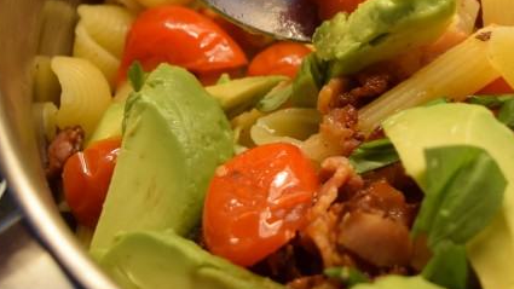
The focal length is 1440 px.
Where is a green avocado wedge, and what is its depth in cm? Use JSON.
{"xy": [504, 240], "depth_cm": 25.8}
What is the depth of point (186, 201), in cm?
29.2
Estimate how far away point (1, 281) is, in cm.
24.7
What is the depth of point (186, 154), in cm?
29.4
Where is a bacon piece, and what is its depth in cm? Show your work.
Position in the image: (377, 226)
Edges: (368, 183), (387, 266)
Span in pixels = √((387 - 368)² + (266 - 183)²) = 85 px
Physical span ≈ 1.7 cm
Distance = focal length · physical span / span in pixels = 1440 · 1.7 / 85 = 28.8 cm
